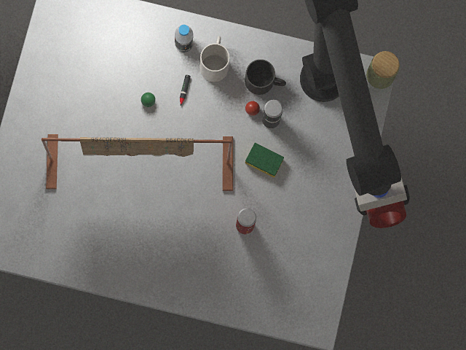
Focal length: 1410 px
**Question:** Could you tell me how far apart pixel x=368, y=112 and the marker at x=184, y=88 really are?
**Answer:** 2.2 ft

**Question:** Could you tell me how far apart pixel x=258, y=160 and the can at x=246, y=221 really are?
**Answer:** 0.7 ft

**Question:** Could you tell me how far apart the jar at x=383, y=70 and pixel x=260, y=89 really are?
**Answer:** 1.2 ft

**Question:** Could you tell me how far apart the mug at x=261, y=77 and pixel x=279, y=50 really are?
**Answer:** 0.3 ft

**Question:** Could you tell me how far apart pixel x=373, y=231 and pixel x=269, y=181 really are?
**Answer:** 2.5 ft

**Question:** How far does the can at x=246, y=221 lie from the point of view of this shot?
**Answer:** 12.9 ft

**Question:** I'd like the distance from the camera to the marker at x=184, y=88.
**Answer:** 13.5 ft

